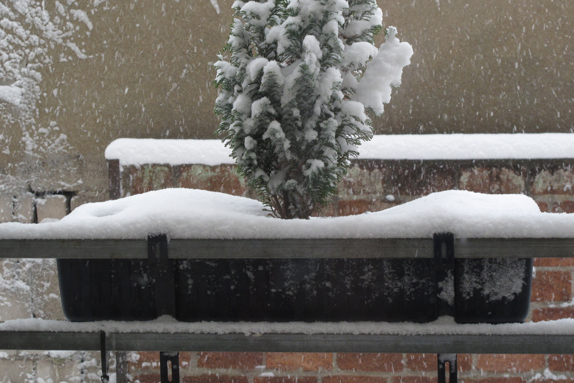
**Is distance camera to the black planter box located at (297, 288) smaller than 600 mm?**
No

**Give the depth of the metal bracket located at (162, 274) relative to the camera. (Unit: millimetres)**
About 1121 mm

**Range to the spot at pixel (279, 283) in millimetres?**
About 1128 mm

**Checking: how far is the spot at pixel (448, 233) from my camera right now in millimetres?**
About 1079 mm

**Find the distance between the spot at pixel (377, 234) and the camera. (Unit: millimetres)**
About 1074 mm

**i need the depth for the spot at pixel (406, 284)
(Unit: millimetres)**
About 1124 mm

